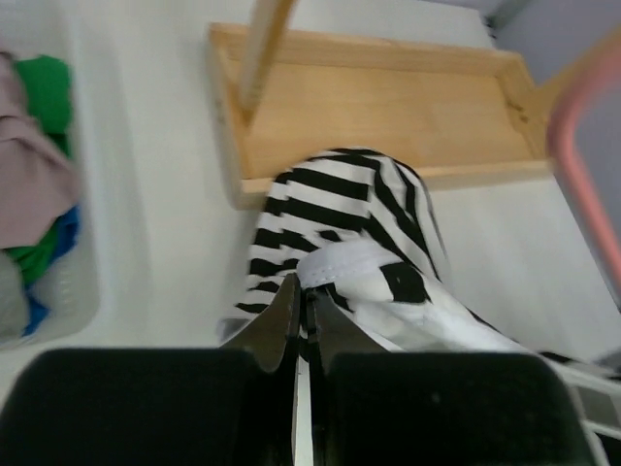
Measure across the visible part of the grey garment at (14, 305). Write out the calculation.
Actual size: about 6.3 cm
Endpoints: (14, 264), (14, 339)
Size in pixels = 339 - 264 = 75 px
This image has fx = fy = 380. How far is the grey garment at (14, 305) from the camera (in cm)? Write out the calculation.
Distance = focal length * actual size / size in pixels = 380 * 6.3 / 75 = 31.9 cm
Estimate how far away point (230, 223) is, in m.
0.444
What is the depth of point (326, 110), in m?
0.548
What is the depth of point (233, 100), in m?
0.437
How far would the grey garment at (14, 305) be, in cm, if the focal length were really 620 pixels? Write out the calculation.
Distance = focal length * actual size / size in pixels = 620 * 6.3 / 75 = 52.1 cm
